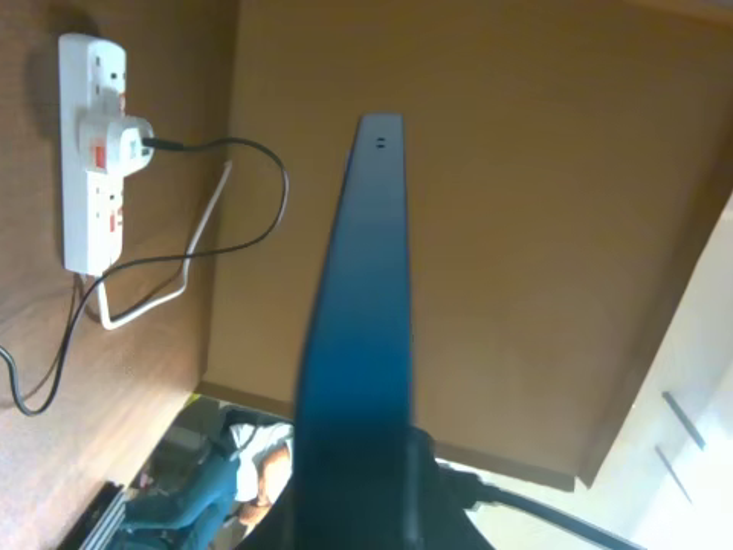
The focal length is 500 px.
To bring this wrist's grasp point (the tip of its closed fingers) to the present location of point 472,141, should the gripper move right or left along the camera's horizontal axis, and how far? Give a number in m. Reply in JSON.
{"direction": "right", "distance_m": 0.165}

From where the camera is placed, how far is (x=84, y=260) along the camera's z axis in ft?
1.509

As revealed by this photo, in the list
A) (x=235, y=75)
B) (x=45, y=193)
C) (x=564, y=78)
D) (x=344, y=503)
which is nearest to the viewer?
(x=344, y=503)

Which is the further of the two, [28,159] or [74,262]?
[74,262]

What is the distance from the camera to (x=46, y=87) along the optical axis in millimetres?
390

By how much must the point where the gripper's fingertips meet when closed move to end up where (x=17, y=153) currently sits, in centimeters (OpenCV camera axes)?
(-26.3, -12.5, 28.1)

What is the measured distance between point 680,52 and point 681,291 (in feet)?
1.231

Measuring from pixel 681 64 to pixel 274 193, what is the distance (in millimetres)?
652

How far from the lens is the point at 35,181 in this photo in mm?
400

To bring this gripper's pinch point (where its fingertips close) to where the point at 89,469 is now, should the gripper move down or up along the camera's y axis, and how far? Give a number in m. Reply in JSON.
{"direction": "down", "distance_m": 0.200}

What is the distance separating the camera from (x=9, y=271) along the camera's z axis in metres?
0.394

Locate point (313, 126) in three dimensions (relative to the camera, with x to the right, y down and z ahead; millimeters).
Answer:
(-84, -239, 798)

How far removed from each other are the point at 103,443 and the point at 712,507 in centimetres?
288.4

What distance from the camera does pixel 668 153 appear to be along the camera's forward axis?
2.440 feet

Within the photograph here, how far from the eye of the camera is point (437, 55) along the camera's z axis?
2.412 feet

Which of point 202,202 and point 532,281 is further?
point 532,281

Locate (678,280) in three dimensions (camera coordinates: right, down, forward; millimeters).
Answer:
(521, 9, 808)

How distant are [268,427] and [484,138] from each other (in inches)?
95.20

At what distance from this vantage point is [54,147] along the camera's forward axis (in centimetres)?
41.4

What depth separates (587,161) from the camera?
2.495ft

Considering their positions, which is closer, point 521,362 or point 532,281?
point 532,281

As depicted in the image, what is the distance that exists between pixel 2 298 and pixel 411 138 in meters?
0.578

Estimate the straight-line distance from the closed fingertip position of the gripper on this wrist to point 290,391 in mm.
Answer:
936

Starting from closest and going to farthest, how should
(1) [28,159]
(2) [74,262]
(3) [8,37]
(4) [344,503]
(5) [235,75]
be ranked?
(4) [344,503], (3) [8,37], (1) [28,159], (2) [74,262], (5) [235,75]

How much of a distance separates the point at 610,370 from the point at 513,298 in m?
0.231

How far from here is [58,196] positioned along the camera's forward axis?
43.3 centimetres

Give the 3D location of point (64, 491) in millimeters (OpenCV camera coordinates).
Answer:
(-334, 240, 553)
